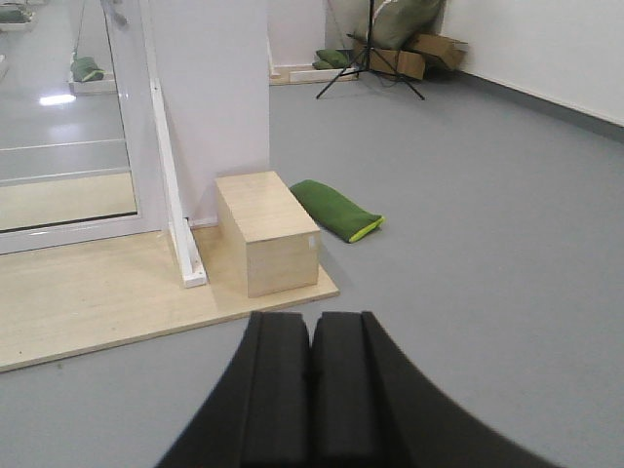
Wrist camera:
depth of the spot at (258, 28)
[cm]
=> I'd estimate 166 centimeters.
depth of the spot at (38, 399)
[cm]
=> I'd estimate 117 centimeters.
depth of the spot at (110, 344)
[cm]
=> I'd estimate 132 centimeters.
